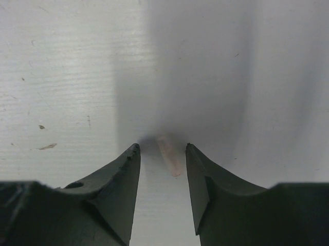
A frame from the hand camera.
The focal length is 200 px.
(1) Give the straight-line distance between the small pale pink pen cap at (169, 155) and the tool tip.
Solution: Roughly 0.9 centimetres.
